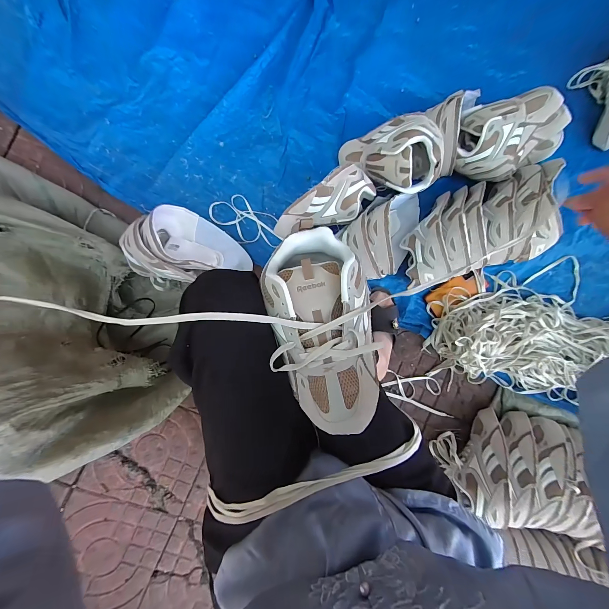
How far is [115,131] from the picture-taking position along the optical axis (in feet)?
2.27

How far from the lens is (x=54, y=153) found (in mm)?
692

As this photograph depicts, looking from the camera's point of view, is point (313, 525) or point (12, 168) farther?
point (12, 168)

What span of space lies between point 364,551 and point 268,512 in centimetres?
11.7

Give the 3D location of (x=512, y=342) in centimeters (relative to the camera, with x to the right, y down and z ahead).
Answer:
(50.1, 9.1, 65.9)

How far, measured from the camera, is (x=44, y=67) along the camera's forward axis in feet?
2.28

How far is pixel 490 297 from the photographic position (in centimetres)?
70.3

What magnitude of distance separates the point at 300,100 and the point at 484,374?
838 millimetres

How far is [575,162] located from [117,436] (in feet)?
4.14

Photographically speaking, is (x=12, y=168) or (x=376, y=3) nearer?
(x=12, y=168)

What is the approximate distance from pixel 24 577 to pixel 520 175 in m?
1.01

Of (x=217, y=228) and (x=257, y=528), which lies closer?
(x=257, y=528)

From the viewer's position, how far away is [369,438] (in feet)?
1.13

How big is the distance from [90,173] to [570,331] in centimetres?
126.4

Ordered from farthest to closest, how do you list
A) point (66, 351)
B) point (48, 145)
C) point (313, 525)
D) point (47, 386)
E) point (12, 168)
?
point (48, 145)
point (12, 168)
point (66, 351)
point (47, 386)
point (313, 525)

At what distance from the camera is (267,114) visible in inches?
28.23

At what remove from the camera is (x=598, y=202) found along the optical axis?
321 mm

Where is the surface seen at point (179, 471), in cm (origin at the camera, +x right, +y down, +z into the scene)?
(-31.5, 42.1, 69.1)

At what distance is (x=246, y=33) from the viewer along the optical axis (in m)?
0.73

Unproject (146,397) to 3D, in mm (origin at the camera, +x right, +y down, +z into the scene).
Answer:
(-338, 198, 585)

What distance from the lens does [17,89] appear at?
0.70 meters

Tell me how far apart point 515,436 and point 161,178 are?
1061mm

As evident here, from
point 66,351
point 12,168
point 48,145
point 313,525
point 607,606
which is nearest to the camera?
point 607,606
